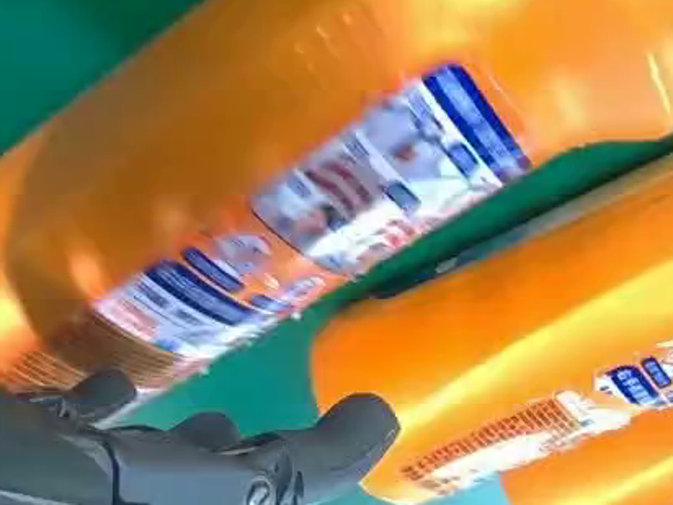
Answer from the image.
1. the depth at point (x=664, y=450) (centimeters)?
33.5
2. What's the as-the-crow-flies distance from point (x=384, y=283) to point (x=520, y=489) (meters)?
0.139
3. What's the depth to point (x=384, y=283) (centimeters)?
29.5
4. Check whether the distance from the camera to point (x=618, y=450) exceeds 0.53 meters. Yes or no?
No.
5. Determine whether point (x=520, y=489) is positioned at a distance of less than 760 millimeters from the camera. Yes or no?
Yes.
